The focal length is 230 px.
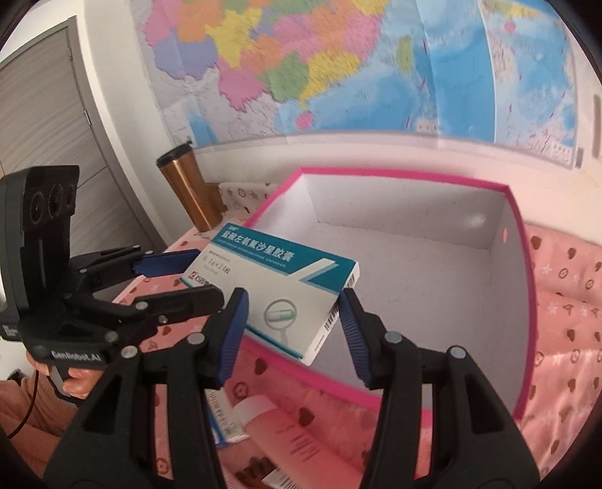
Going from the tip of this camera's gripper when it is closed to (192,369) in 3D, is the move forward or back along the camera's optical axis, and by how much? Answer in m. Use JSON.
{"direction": "back", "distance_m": 0.067}

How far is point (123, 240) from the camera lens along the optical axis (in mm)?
1162

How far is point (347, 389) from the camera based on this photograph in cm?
18.2

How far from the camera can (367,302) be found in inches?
10.05

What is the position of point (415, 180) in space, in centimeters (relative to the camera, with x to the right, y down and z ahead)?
(15.0, -6.7, 24.7)

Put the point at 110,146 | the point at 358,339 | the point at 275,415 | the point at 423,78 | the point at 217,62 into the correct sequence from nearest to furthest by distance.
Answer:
the point at 358,339 < the point at 275,415 < the point at 423,78 < the point at 217,62 < the point at 110,146

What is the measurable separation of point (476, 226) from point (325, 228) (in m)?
0.24

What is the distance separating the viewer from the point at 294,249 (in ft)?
0.50

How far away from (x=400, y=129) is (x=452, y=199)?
0.11m

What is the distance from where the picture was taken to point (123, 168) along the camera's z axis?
3.492 ft

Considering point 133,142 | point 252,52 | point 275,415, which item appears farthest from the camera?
point 133,142

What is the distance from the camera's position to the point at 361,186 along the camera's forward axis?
29.8cm

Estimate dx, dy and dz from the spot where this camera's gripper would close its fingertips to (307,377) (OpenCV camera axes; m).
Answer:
(0.014, 0.106, 0.073)

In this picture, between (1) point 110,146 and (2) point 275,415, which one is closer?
(2) point 275,415

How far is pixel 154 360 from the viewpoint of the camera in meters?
0.07

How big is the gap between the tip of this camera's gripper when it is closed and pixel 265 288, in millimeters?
20

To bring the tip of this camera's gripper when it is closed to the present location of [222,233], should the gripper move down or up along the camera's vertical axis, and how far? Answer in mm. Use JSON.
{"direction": "up", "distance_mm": 39}

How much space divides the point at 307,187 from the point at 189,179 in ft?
0.82

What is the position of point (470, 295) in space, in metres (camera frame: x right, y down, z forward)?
(0.211, 0.070, 0.206)

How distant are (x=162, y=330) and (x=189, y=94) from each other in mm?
507

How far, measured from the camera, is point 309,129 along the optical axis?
33.6cm

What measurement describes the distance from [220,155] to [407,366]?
1.831 feet

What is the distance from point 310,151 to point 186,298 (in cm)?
31.6

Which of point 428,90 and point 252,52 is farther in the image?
point 252,52

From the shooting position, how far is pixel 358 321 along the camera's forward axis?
0.294 ft

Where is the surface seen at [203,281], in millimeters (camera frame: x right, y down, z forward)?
(-64, 33, 156)

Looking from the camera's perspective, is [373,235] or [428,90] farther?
[373,235]
